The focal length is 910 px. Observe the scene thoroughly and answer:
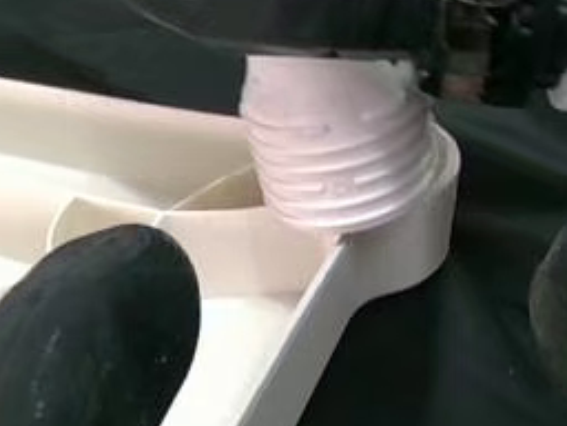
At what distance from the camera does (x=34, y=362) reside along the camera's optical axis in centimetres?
7.0

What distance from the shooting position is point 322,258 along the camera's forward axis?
0.828ft

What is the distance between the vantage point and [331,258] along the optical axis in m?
0.232

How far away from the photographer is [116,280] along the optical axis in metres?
0.084

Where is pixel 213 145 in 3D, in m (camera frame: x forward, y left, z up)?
(0.268, 0.020, 0.020)

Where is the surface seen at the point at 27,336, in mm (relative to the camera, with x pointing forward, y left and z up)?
(72, 20, -10)

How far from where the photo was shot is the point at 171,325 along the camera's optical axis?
91 millimetres

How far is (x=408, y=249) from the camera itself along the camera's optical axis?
255 mm

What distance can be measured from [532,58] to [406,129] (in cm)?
4.2

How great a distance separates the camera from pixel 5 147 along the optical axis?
0.306 m

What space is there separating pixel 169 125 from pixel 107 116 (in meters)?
0.022

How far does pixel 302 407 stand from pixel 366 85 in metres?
0.083

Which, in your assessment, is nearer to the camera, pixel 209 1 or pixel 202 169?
pixel 209 1

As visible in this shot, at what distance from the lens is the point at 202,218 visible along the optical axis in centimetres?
24.8

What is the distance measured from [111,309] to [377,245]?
173 mm

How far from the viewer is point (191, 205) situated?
26.0 cm

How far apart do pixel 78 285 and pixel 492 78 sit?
0.139 metres

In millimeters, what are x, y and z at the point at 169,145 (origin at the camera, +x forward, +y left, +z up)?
(275, 34, 21)

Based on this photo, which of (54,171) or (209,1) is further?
(54,171)

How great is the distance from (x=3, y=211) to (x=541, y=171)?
0.569ft
